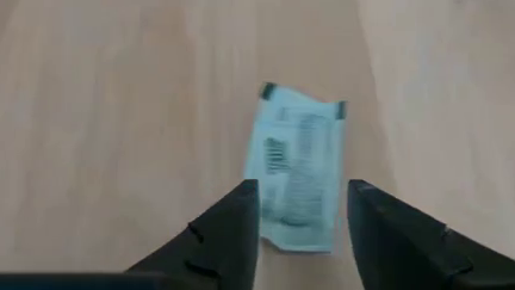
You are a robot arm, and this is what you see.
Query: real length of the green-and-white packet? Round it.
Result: 5 centimeters
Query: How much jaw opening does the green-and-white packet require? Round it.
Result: 3 centimeters
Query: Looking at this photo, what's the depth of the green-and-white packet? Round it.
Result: 14 centimeters
